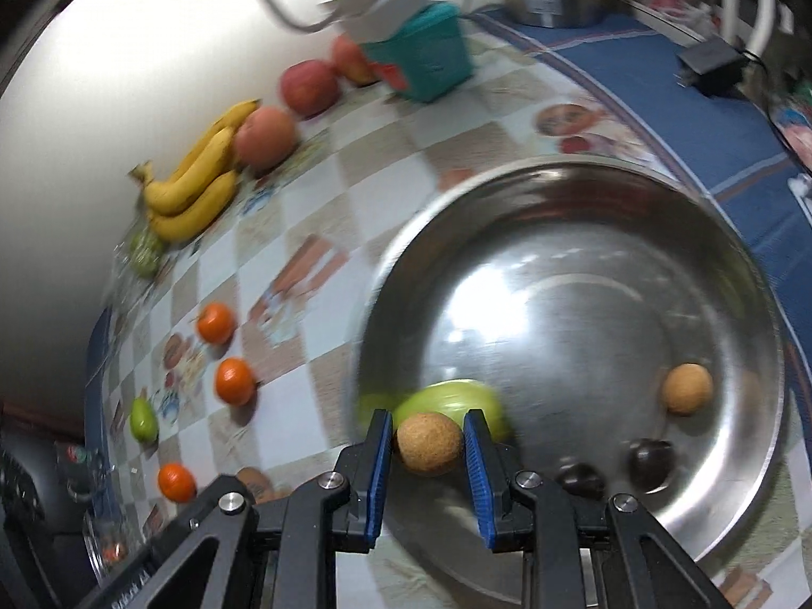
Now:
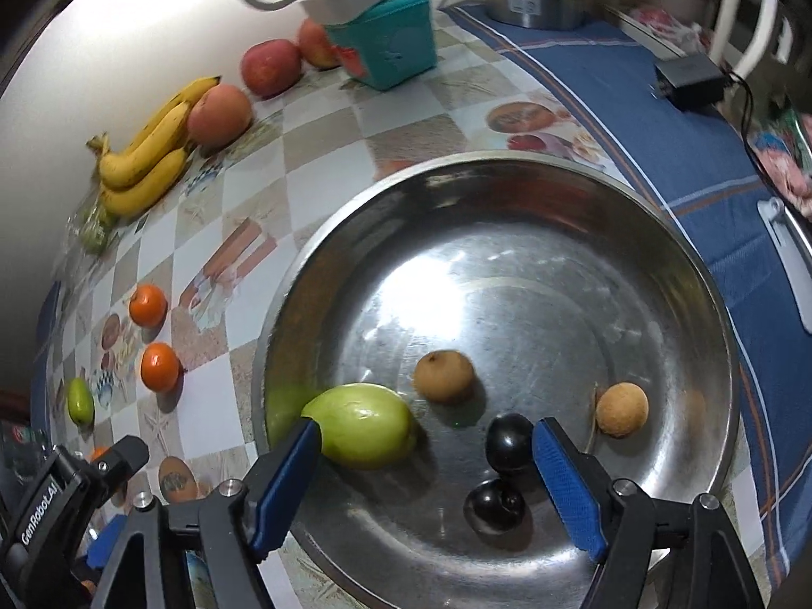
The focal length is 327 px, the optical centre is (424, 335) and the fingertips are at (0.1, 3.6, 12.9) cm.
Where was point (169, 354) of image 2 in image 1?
[243, 368]
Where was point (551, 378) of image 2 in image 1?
[623, 364]
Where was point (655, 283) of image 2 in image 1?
[706, 268]
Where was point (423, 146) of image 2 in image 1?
[479, 154]
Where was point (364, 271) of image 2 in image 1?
[441, 277]
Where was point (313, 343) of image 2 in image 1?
[399, 348]
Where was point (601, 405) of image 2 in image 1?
[668, 386]
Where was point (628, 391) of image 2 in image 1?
[692, 371]
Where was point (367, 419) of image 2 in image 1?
[461, 412]
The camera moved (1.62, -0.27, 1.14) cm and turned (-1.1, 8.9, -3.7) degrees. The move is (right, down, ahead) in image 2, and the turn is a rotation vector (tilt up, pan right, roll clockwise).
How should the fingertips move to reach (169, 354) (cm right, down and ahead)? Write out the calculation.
In image 1: (243, 368)
Lens distortion: too large to triangulate
Estimated depth ≈ 17.9 cm
Right of the camera ≈ -18.0 cm
Down from the camera ≈ 1.3 cm
Offset = (right, down, depth) - fingertips = (-18.0, 1.3, 17.9) - (0.1, 3.6, 12.9) = (-18.1, -2.3, 5.0) cm
Would closing now pinch that exact spot? no
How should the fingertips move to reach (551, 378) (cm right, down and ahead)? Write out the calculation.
In image 1: (623, 364)
Lens distortion: too large to triangulate
Estimated depth ≈ 15.0 cm
Right of the camera ≈ 6.2 cm
Down from the camera ≈ 2.1 cm
Offset = (right, down, depth) - fingertips = (6.2, 2.1, 15.0) - (0.1, 3.6, 12.9) = (6.1, -1.5, 2.1) cm
Would closing now pinch that exact spot? no
